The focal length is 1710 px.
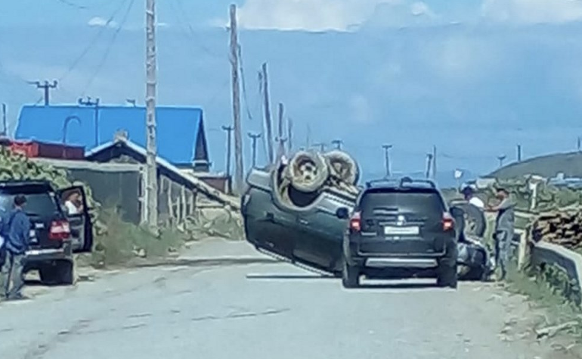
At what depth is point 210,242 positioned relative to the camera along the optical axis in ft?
201

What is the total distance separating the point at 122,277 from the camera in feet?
114

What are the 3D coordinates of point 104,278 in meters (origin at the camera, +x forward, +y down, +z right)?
(33.98, 1.98, -3.71)

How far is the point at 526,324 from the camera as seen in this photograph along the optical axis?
20128mm

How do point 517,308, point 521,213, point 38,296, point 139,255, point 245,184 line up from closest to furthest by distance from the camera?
point 517,308, point 38,296, point 245,184, point 139,255, point 521,213

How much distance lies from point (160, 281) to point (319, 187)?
3600mm

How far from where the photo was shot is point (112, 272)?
37078 mm

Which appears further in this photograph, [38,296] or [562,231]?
[562,231]

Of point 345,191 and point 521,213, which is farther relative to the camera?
point 521,213

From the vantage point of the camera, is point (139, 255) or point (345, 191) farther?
point (139, 255)

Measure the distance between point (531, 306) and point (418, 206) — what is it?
514 cm

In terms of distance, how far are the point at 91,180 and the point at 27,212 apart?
24.3 m

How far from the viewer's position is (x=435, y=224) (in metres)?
27.4

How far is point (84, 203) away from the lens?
32935 millimetres

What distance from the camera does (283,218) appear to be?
31228mm

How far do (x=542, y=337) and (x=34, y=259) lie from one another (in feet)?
42.7

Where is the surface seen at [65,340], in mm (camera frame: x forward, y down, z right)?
(18588, 1755, -2451)

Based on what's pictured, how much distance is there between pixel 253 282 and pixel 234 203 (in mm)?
36318

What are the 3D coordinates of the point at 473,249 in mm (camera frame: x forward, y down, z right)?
(30270, 1241, 3225)

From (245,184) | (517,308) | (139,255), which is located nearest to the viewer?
(517,308)

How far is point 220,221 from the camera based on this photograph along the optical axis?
2780 inches

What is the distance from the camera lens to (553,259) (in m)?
24.5

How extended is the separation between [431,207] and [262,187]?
203 inches
